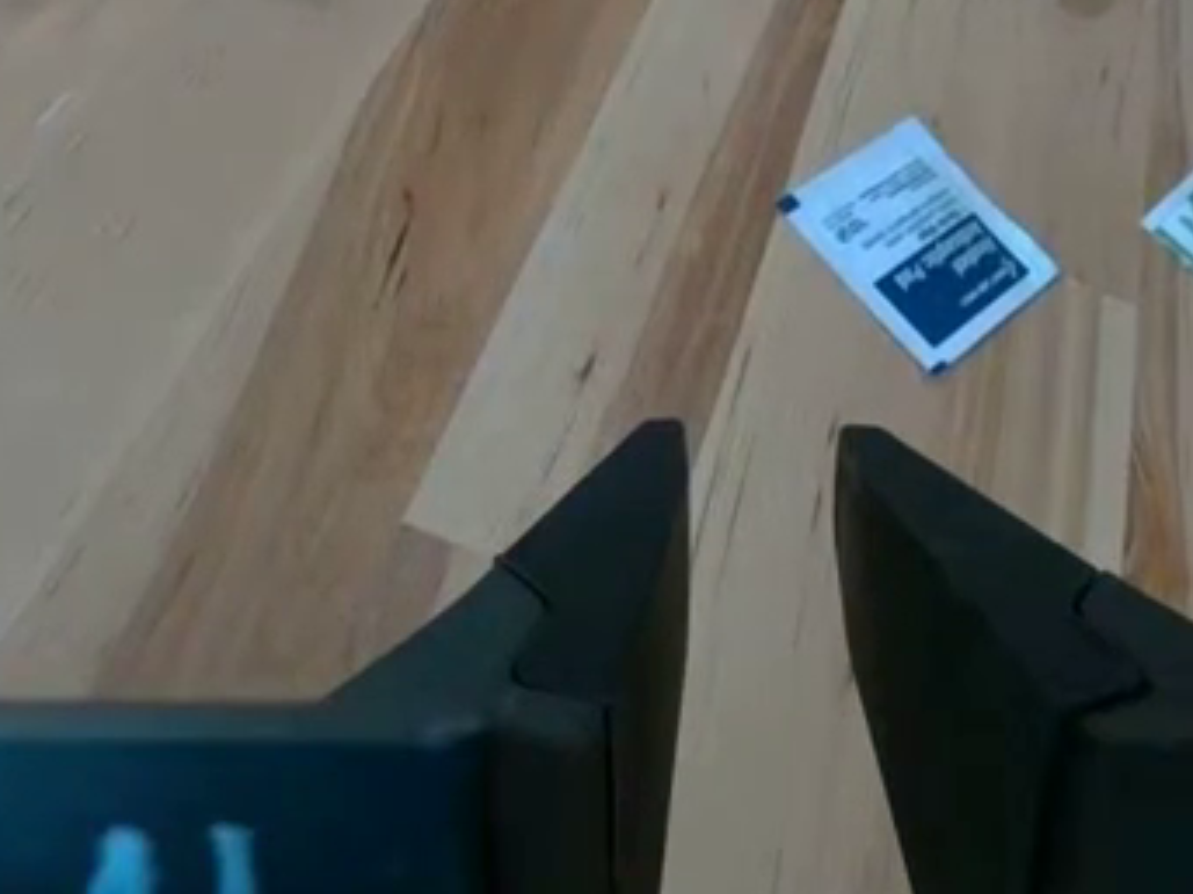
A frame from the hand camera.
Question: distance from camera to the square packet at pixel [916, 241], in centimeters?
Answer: Approximately 25.1 cm.

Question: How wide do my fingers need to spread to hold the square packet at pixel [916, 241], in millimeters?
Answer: About 51 mm.

